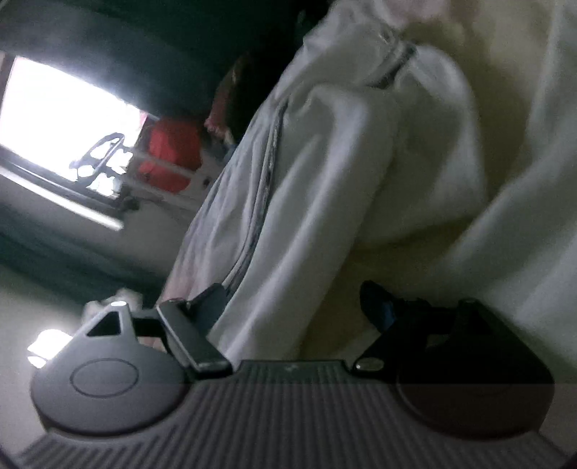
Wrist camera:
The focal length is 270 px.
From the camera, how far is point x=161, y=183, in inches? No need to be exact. approximately 43in
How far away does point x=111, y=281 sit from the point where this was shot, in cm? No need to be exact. approximately 157cm
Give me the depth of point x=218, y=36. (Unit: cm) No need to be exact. approximately 109cm
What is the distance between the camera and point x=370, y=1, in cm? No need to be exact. approximately 29cm
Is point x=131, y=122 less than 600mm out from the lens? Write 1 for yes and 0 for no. 0
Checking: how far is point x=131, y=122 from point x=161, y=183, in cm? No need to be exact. approximately 64cm
